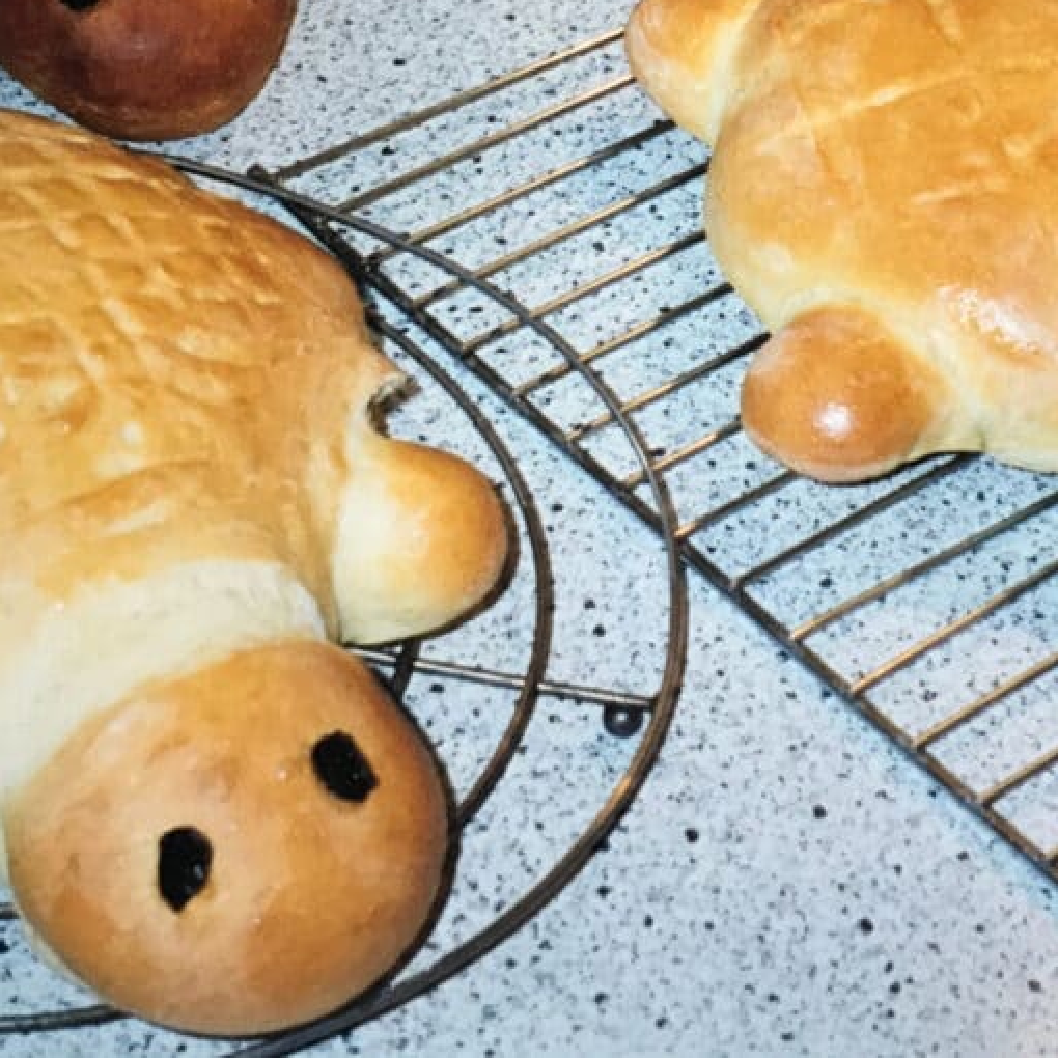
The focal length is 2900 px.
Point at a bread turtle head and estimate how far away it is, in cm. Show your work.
Position in the image: (235, 839)
Opposite edges: (23, 911), (436, 776)
Size in pixels = sqrt((436 - 23)**2 + (911 - 776)**2) = 435 px
Real size ~ 9.7 cm
Distance = focal length * real size / size in pixels = 2900 * 9.7 / 435 = 64.7 cm
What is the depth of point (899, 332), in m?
0.774
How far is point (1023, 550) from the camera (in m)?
0.801
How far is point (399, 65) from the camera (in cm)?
94.4
